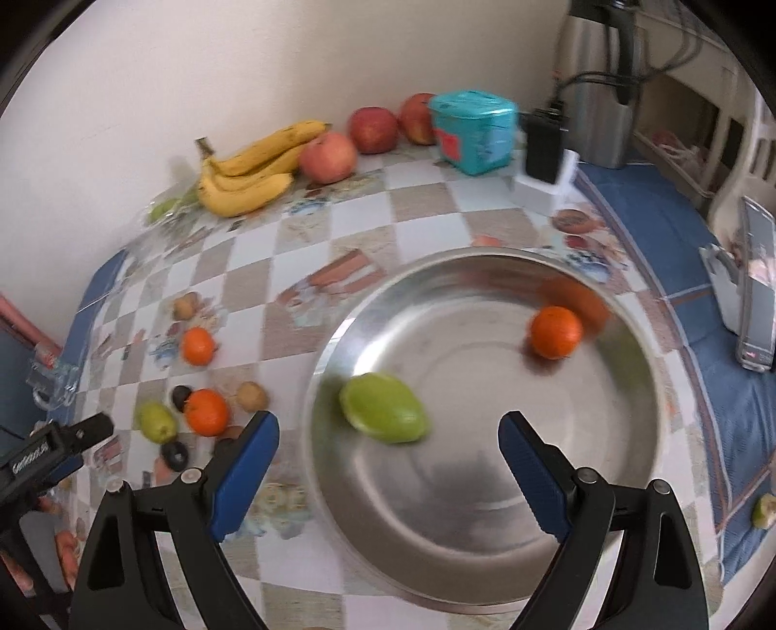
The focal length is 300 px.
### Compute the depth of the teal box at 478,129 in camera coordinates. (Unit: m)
0.241 m

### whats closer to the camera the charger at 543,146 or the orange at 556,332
The orange

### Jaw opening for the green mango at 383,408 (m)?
0.037 m

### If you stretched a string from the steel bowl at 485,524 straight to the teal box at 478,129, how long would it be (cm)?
33.9 cm

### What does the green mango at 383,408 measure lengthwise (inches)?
2.3 in

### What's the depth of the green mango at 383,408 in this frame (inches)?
6.4 in

